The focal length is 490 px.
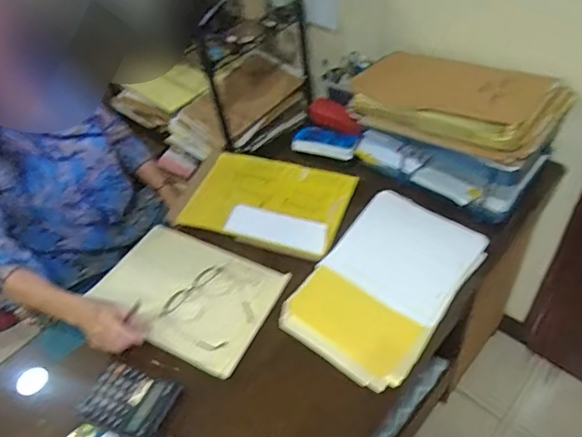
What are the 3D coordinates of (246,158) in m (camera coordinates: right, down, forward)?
(-0.100, -0.135, 1.124)

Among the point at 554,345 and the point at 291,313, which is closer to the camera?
the point at 291,313

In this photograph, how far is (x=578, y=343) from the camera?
1286 mm

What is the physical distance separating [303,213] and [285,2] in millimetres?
584

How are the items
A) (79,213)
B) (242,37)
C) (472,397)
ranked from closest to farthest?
(79,213) → (242,37) → (472,397)

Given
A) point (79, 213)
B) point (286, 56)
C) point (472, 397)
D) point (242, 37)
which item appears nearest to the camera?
point (79, 213)

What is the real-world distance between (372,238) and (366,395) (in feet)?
0.961

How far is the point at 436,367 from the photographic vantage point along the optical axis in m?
1.124

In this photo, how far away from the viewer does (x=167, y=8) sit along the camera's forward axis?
1522 millimetres

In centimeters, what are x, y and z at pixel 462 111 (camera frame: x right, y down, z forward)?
(32.9, -20.5, 92.6)

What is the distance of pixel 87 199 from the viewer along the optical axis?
1064mm

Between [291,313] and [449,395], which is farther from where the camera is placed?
[449,395]

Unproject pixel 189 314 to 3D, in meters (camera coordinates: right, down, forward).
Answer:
(-0.176, 0.168, 0.871)

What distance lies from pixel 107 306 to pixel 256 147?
2.130ft

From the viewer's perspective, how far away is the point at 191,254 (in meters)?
0.949

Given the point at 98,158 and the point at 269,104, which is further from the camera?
the point at 269,104

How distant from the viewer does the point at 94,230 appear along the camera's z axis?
1090mm

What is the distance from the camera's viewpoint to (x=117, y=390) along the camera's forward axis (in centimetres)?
77.9

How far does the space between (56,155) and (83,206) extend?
12.8 cm

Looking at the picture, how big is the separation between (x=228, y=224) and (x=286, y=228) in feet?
0.386

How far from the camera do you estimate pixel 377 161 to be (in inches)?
41.13

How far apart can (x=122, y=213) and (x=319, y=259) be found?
19.65 inches

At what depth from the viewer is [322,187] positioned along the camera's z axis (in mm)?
1047
